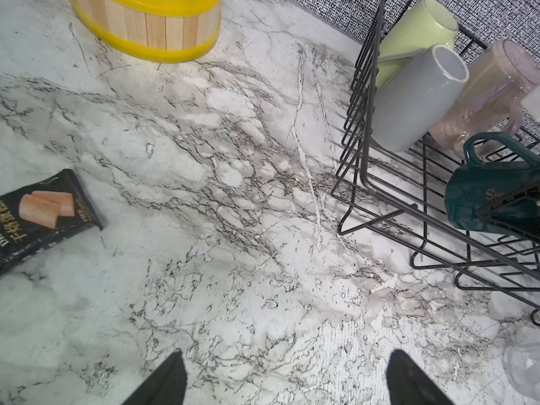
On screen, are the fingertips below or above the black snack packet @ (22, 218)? Below.
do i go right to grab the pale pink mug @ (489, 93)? Yes.
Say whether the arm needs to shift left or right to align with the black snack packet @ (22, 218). Left.
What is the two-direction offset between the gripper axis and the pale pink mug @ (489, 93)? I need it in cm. 25.9 centimeters to the right, then 6.7 centimeters up.
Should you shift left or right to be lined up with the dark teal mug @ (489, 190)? Right.
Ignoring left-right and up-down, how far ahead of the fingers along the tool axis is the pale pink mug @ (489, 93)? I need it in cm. About 29.6 centimeters.
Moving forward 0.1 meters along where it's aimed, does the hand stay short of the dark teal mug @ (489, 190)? Yes.
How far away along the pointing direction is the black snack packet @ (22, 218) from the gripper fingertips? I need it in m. About 0.101 meters.
